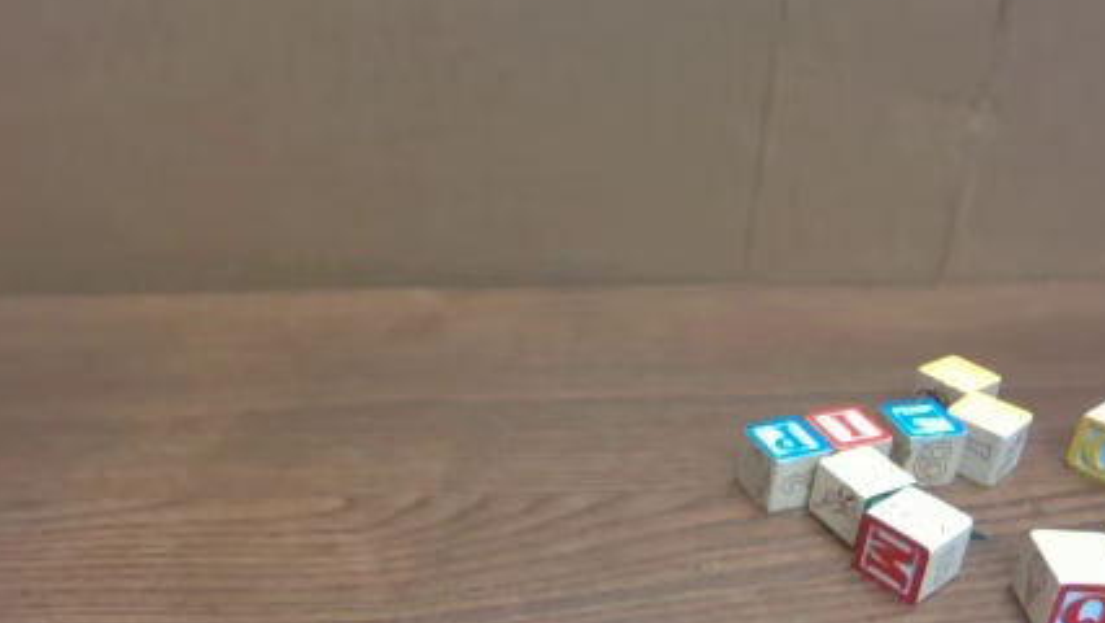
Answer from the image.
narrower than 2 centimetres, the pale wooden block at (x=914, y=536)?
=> no
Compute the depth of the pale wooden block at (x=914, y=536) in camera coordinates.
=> It's 0.329 metres away.
